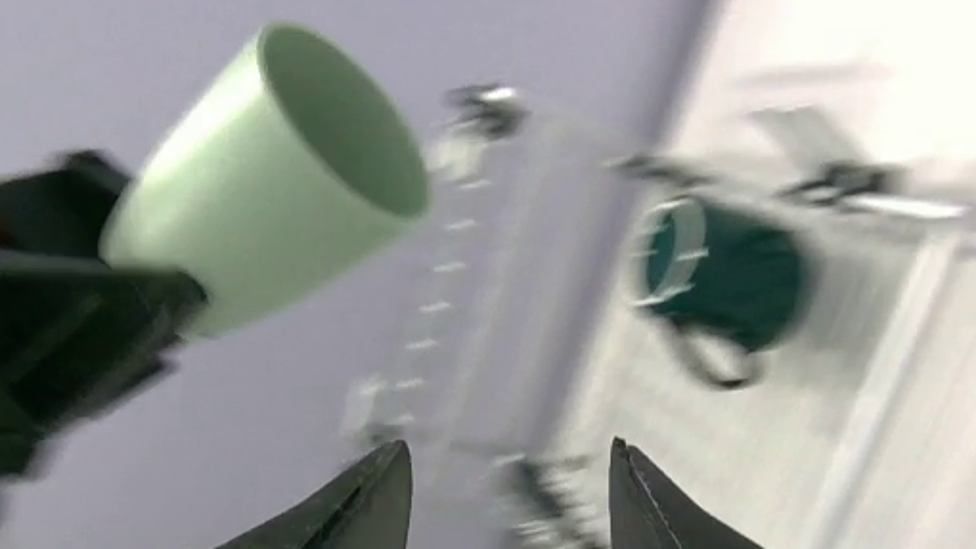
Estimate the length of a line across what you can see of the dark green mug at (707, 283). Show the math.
Actual size ~ 10.9 cm
Edges: (641, 244), (788, 331)
Size in pixels = sqrt((788 - 641)**2 + (331 - 244)**2) = 171 px
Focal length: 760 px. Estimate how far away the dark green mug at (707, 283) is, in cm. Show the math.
Depth = focal length * actual size / size in pixels = 760 * 10.9 / 171 = 48.4 cm
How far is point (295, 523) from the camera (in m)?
0.100
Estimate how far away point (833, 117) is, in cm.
54.4
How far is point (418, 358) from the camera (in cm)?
79.7
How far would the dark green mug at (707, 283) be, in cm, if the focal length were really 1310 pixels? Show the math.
Depth = focal length * actual size / size in pixels = 1310 * 10.9 / 171 = 83.5 cm
